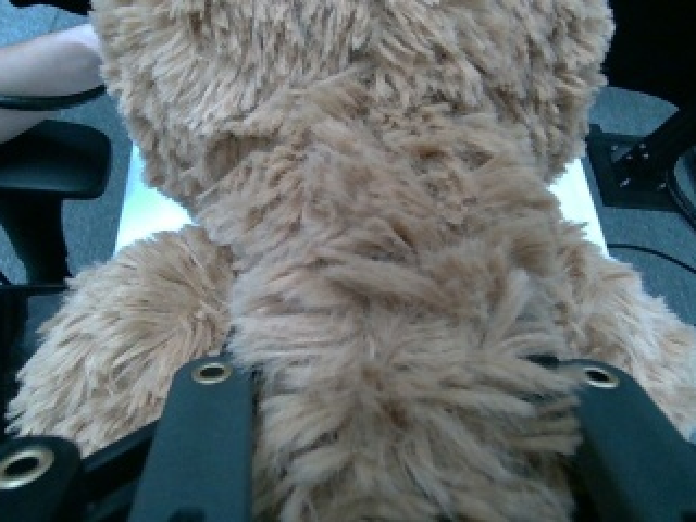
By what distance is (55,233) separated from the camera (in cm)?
56.8

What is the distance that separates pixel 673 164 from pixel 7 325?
70.59 inches

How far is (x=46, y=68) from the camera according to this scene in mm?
386

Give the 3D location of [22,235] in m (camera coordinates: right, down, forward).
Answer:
(-0.390, -0.030, 0.547)

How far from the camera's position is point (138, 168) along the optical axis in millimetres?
525

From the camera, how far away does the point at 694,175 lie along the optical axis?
5.376 feet

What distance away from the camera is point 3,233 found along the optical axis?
1.13 meters

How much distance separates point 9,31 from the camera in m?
1.33

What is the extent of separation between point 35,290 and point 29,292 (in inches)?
0.60

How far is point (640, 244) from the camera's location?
4.944ft

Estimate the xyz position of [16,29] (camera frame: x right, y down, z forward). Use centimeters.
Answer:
(-97.3, -68.0, 133.5)

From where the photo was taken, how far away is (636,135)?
171.0 centimetres

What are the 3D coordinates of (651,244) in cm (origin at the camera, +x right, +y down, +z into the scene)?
(94.9, -5.1, 151.5)

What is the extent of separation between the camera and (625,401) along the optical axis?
0.222 feet
